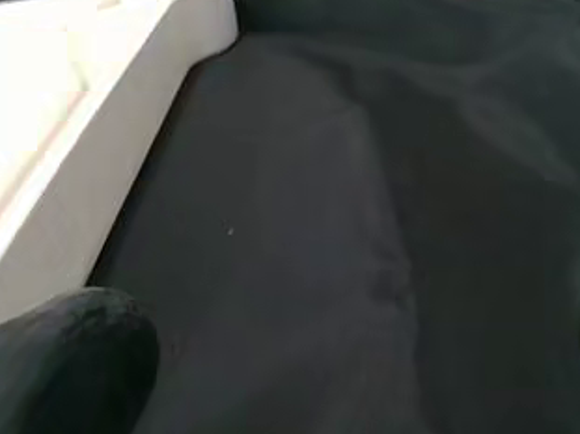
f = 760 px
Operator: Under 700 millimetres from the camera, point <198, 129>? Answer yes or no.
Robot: Yes
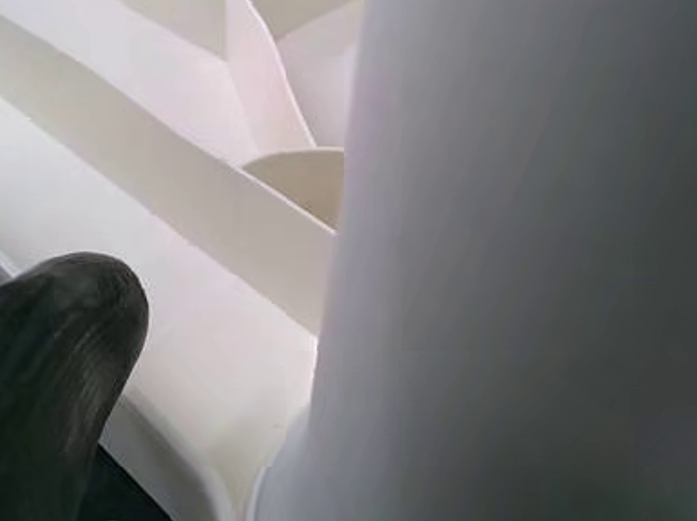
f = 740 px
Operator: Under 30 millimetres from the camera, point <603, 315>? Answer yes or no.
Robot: No
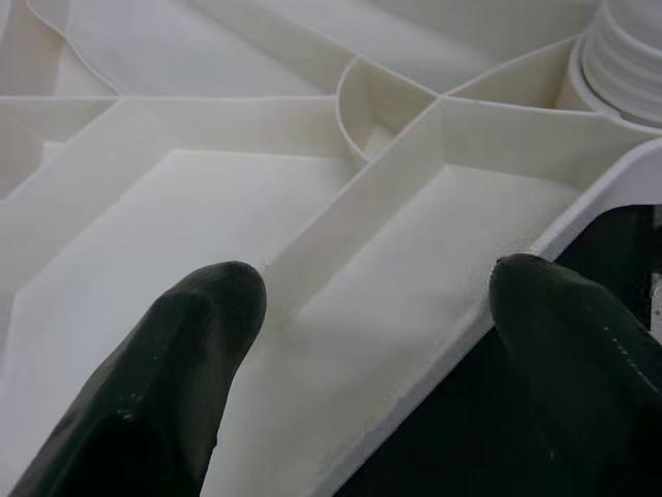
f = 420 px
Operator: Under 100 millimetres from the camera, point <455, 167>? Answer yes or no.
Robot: No
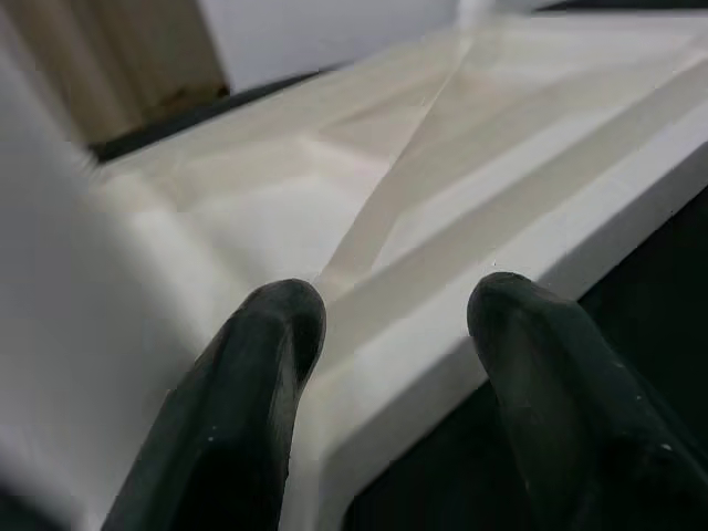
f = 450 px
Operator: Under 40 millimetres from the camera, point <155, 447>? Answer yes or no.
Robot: No
